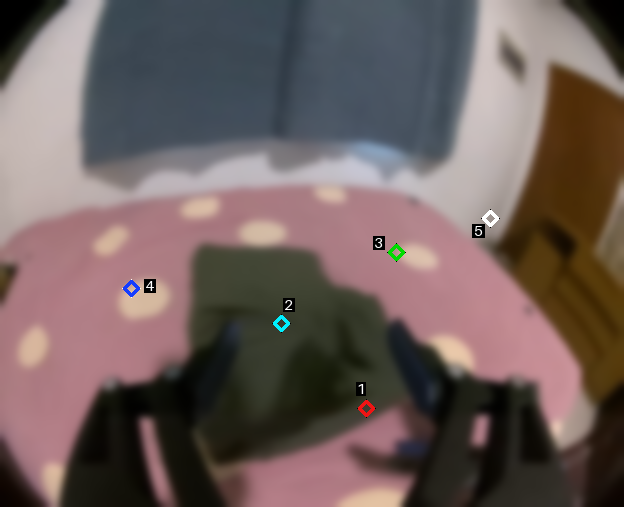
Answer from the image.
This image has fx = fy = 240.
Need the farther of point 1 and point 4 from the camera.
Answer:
point 4
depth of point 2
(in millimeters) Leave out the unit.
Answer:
313
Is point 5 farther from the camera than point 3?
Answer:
Yep.
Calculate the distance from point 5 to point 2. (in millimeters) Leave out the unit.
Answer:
1977
